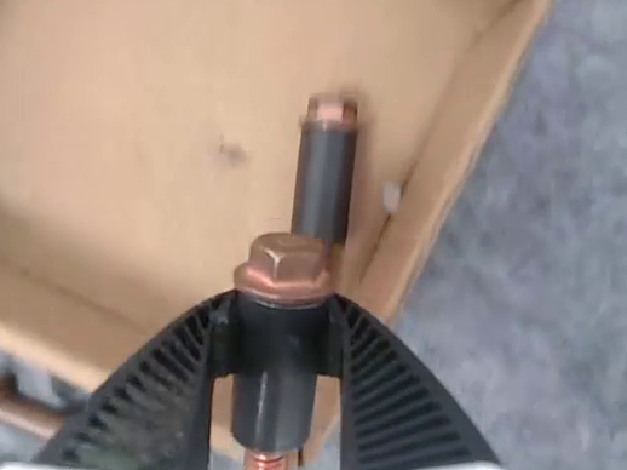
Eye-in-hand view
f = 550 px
> Depth of point (423, 75) from the viewer?
It's about 19.4 cm away.
> What's the distance to point (329, 457) from the camera position?
Around 19.5 cm.
> Which sits further from the lens, point (280, 443) or point (582, 431)?
Point (582, 431), I'd say.
